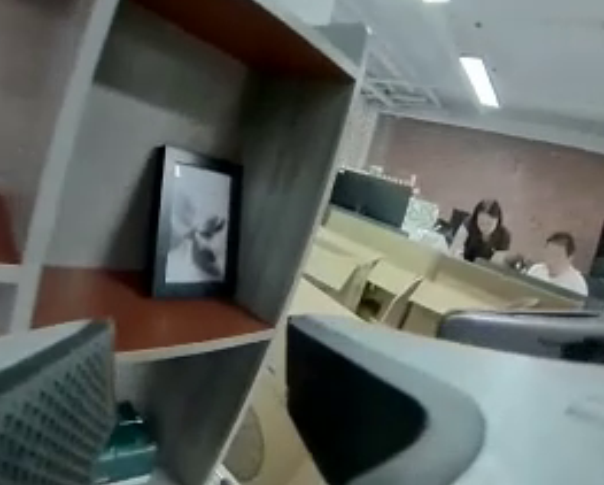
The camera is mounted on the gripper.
[request] Relative to the camera, is the teal box @ x=129, y=444 farther off than the spot at pixel x=483, y=299?
A: No
B: Yes
[reply] A
[request] How far away from the viewer does the spot at pixel x=65, y=159 sit?
A: 0.303 metres
B: 0.148 metres
[reply] B
[request] Distance of the spot at pixel x=74, y=228 from camera < 0.7 metres?
A: Yes
B: No
[reply] A
[request] Let me know whether the spot at pixel x=485, y=244 is farther from the camera than 5 metres.
A: No
B: Yes
[reply] A
[request] Which is nearest the camera out of the spot at pixel x=173, y=58 and the spot at pixel x=161, y=451?
A: the spot at pixel x=161, y=451
B: the spot at pixel x=173, y=58
[reply] B
[request] 0.72 metres — is the spot at pixel x=217, y=44 closer than that to the camera?
A: No
B: Yes
[reply] B
